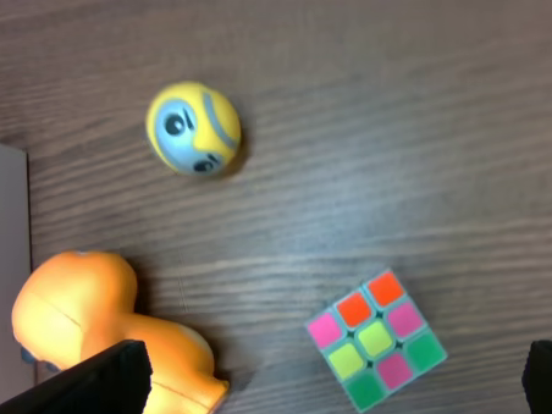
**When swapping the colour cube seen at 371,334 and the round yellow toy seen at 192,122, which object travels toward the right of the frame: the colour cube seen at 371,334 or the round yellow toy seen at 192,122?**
the round yellow toy

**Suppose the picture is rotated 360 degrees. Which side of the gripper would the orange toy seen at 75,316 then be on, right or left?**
left

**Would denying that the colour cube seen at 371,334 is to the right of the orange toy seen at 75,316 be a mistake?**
yes

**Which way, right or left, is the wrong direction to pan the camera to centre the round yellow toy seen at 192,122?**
right

